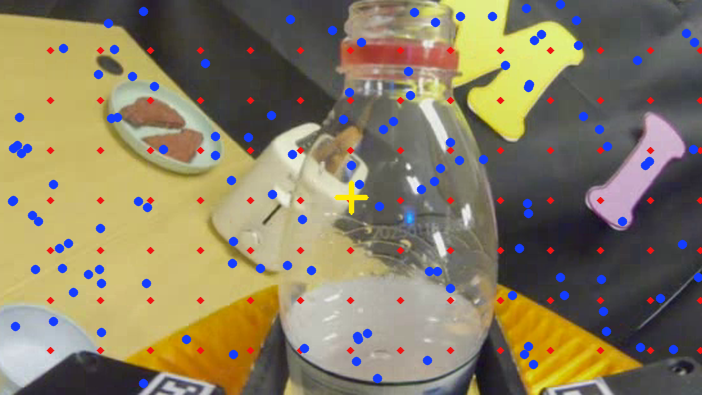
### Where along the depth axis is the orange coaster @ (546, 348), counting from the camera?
The orange coaster @ (546, 348) sits about 3.8 in away.

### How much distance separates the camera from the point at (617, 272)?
Somewhere near 34.8 in.

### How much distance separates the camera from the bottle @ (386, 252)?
Maybe 3.8 in.

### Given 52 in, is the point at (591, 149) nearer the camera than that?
yep

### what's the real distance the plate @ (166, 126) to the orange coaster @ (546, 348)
approx 24.4 in

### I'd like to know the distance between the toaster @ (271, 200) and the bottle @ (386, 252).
16.5 in or so.

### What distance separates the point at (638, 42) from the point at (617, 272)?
approx 25.0 in

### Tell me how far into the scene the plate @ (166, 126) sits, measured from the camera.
It's roughly 23.4 in from the lens.

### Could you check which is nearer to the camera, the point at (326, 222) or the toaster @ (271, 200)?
Pretty sure it's the point at (326, 222).

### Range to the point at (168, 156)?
Somewhere near 22.0 in.

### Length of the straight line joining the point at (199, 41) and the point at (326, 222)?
It comes to 32.2 in.

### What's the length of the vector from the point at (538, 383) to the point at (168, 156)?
Estimated: 22.6 in.

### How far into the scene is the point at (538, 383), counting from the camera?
3.3 in or so.

